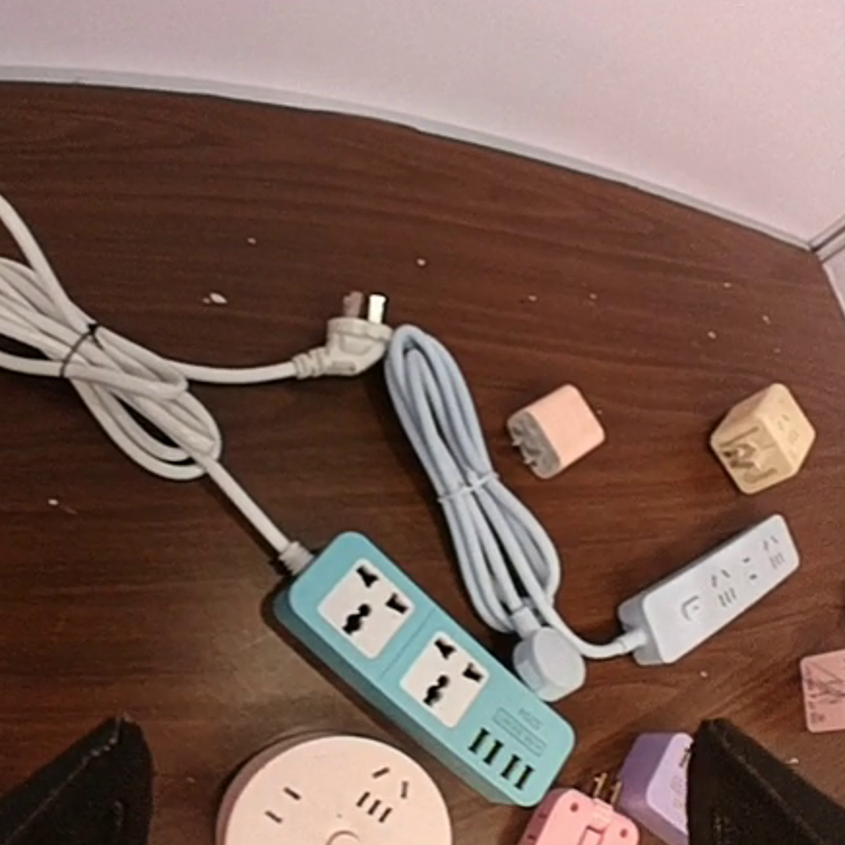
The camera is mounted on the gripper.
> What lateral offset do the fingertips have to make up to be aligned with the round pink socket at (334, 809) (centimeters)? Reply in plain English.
With respect to the gripper tips, the lateral displacement of the round pink socket at (334, 809) is 3.5 centimeters left.
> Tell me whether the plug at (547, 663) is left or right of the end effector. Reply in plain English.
Compared with the jaws, the plug at (547, 663) is off to the right.
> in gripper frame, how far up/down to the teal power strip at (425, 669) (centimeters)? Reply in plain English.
The up/down offset of the teal power strip at (425, 669) from the tool axis, in the gripper's frame, is 12.8 centimeters down.
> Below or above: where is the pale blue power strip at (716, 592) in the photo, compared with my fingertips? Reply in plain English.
The pale blue power strip at (716, 592) appears above the fingertips in the photo.
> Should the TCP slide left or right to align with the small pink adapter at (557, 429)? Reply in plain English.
To grasp the small pink adapter at (557, 429), the jaws have to slide right.
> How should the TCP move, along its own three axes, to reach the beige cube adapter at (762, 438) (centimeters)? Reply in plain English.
The TCP reaches the beige cube adapter at (762, 438) after a tool-frame translation of 25.1 centimeters right, 9.8 centimeters down and 32.7 centimeters forward.
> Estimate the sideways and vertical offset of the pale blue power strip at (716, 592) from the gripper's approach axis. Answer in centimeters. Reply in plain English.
Aligning the claw with the pale blue power strip at (716, 592) in the gripper's frame takes 19.0 centimeters right and 16.4 centimeters down.
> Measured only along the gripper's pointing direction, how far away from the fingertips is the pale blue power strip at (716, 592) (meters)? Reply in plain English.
Only counting the approach direction, the pale blue power strip at (716, 592) is forward of the fingertip plane by 0.238 meters.
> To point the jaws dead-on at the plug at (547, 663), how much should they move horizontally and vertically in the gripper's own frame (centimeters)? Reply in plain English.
In the end effector's frame, pointing the fingers straight at the plug at (547, 663) calls for a shift of 6.3 centimeters right and 14.0 centimeters down.
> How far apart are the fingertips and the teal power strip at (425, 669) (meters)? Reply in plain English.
The distance separating the teal power strip at (425, 669) from the fingertips is 0.195 meters.
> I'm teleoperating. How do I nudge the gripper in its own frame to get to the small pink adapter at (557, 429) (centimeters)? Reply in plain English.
Measured from the fingertips in the gripper's frame, the small pink adapter at (557, 429) lies 8.0 centimeters right, 6.8 centimeters down and 27.6 centimeters forward.
